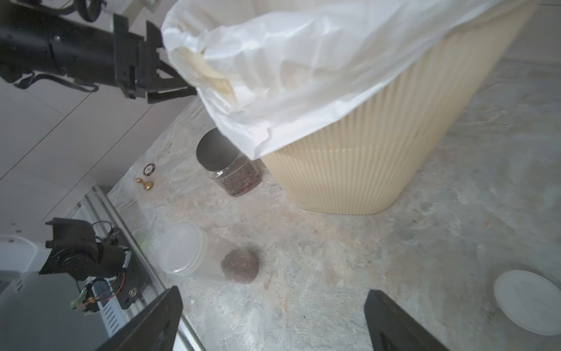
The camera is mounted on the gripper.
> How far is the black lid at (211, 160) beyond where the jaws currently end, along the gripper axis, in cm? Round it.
28
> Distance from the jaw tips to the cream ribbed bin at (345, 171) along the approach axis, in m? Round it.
0.14
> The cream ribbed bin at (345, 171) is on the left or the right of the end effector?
right
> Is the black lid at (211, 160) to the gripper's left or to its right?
left
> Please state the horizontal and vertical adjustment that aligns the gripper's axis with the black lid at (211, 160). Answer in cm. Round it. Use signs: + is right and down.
(-11, 3)
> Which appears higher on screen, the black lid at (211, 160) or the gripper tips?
the black lid at (211, 160)
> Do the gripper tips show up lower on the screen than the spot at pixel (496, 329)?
no
